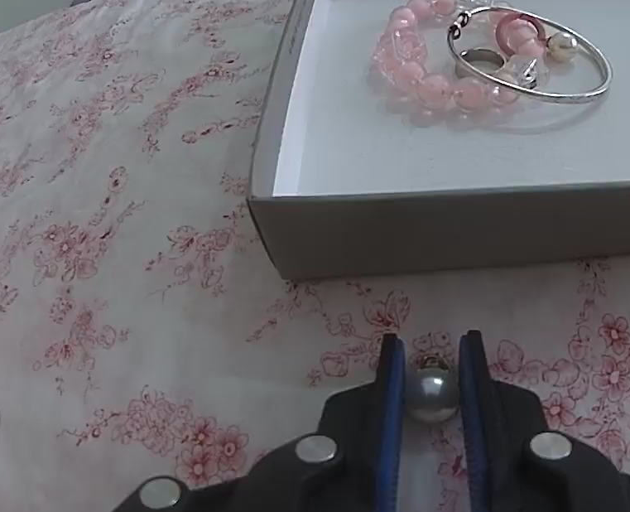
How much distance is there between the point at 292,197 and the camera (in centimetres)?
12.2

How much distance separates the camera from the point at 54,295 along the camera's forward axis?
169 millimetres

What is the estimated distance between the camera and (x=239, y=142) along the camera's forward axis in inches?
7.70

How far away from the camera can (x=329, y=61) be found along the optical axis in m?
0.215

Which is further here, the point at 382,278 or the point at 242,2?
the point at 242,2

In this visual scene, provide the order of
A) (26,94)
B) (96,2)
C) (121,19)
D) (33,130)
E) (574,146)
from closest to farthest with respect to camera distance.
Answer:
(574,146) < (33,130) < (26,94) < (121,19) < (96,2)

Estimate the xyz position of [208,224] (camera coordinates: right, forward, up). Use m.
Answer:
(-0.037, 0.173, 0.010)

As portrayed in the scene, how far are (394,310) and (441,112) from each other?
0.085 meters

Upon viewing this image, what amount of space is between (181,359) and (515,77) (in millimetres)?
156

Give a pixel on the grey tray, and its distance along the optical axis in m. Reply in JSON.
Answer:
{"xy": [600, 219], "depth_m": 0.116}

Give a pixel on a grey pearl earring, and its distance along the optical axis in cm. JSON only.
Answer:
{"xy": [432, 393], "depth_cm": 11.5}

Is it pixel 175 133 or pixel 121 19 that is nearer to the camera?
pixel 175 133

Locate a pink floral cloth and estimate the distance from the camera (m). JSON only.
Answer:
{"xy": [21, 269], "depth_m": 0.181}

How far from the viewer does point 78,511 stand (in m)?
0.120

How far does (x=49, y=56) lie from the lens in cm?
30.2

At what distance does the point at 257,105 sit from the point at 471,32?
0.101 metres

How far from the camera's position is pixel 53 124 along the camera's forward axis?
240mm

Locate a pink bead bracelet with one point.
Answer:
(426,87)

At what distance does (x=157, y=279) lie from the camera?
16.2 cm

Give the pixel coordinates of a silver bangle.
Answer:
[567,79]

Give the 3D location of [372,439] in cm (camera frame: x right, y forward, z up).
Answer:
(0.9, 8.1, -3.1)

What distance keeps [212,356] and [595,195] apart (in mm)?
111
